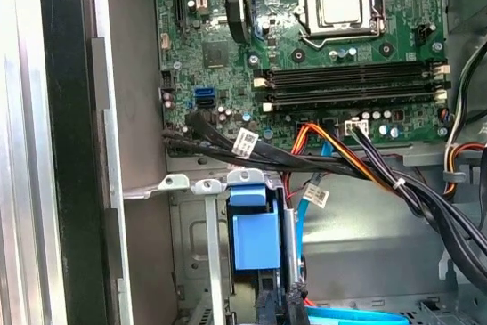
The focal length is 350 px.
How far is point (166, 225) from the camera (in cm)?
31.2
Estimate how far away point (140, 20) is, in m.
0.27
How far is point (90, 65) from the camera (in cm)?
15.2
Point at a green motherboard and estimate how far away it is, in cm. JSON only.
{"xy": [201, 56], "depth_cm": 30.7}
